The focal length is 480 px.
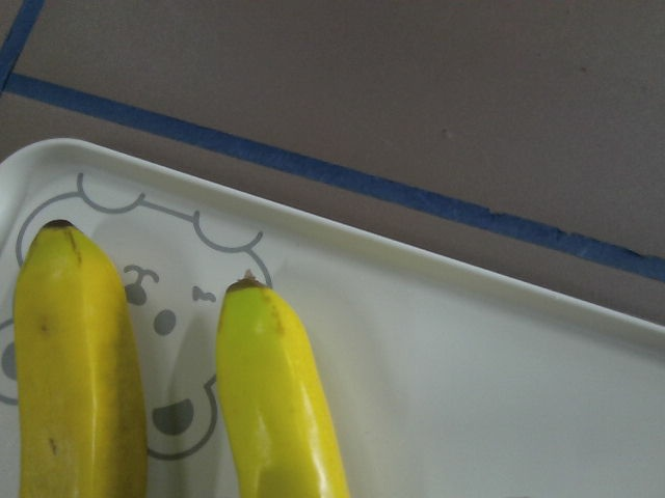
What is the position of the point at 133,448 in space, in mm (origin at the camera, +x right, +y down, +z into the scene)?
(-73, 72, 176)

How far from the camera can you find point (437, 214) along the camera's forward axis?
0.210 m

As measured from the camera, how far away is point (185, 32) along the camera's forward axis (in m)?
0.227

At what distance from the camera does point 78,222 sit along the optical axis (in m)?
0.209

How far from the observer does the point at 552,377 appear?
0.641ft

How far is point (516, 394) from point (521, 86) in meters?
0.136

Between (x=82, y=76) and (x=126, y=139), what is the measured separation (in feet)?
0.127

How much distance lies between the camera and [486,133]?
21.6cm

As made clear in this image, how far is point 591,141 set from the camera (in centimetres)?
21.5

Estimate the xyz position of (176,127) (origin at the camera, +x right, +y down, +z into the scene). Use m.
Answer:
(-0.071, -0.056, 0.218)

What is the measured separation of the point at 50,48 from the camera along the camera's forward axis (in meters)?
0.226

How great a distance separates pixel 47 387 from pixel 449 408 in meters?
0.148

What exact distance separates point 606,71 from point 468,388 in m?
0.157

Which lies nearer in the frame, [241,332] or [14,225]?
[241,332]

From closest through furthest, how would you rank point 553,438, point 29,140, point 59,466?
point 59,466 → point 553,438 → point 29,140

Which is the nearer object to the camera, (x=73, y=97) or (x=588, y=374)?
(x=588, y=374)

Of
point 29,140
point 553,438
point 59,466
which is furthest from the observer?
point 29,140

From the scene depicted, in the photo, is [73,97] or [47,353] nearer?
[47,353]

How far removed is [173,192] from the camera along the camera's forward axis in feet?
0.688

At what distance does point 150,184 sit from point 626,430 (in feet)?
0.725

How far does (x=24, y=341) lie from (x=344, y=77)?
0.168 meters

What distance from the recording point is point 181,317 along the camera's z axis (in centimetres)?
20.2

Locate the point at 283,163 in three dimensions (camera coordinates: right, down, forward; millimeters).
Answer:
(-22, -39, 215)
